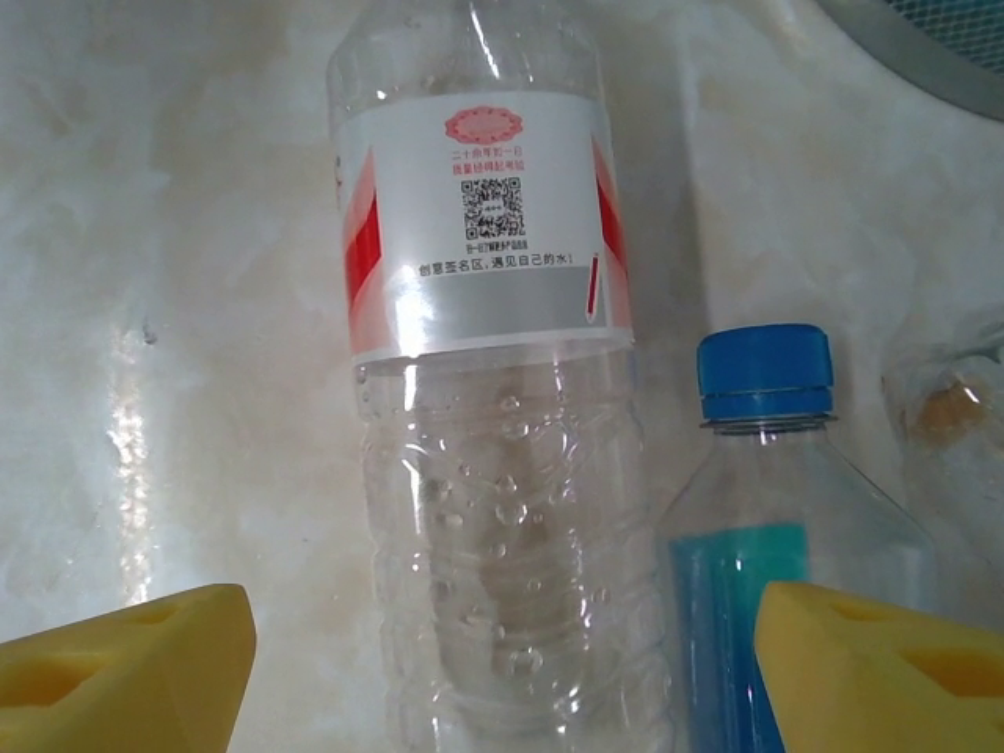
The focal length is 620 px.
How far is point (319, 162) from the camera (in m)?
0.18
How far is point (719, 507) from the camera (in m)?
0.16
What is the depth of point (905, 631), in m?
0.07
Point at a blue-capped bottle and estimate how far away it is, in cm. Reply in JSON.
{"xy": [772, 383], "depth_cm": 13.8}
